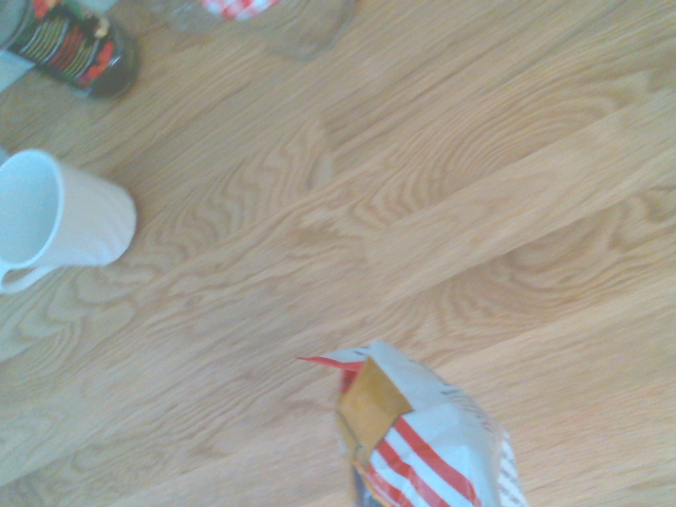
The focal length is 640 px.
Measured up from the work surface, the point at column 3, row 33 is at 116 millimetres.
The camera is 405 millimetres above the work surface.
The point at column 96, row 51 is 46 millimetres above the work surface.
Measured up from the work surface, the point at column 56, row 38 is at 81 millimetres.
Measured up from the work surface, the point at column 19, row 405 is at 0 millimetres.
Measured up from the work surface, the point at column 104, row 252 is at 30 millimetres.
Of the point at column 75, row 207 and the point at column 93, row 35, the point at column 93, row 35 is lower.
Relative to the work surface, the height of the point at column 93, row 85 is 31 millimetres.
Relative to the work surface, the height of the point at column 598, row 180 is 0 millimetres.
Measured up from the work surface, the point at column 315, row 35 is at 19 millimetres.
